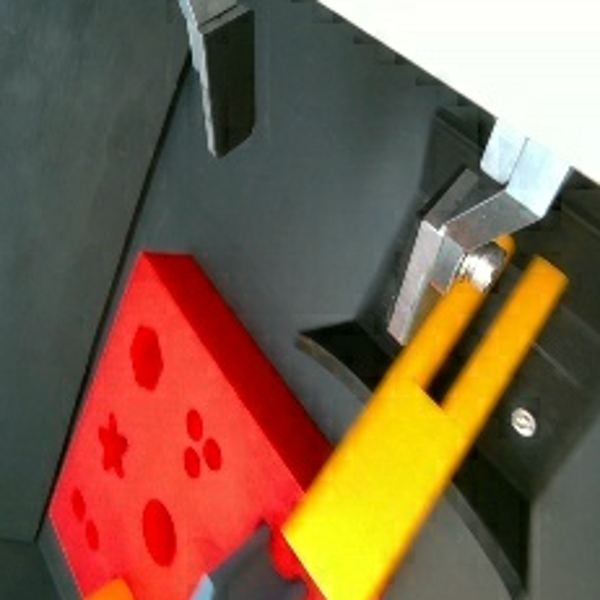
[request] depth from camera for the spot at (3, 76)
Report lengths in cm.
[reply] Depth: 29.9 cm.
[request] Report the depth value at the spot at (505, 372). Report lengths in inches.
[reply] The camera is 7.0 in from the spot at (505, 372).
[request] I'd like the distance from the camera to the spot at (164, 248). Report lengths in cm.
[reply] About 35.0 cm from the camera.
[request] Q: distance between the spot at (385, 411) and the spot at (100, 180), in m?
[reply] That's roughly 0.288 m.
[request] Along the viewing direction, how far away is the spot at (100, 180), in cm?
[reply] About 34.2 cm.
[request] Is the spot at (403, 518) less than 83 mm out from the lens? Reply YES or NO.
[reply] NO.
